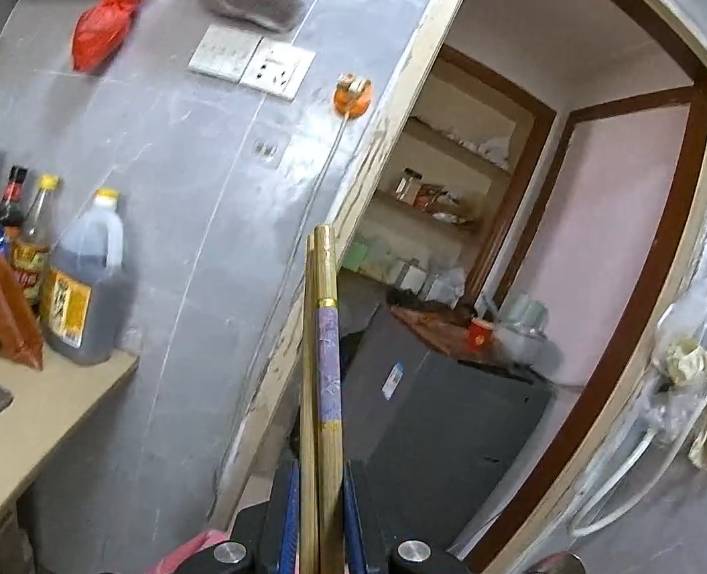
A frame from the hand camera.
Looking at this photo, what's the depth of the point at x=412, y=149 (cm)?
About 194.2 cm from the camera.
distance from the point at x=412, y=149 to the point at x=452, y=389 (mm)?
~1293 mm
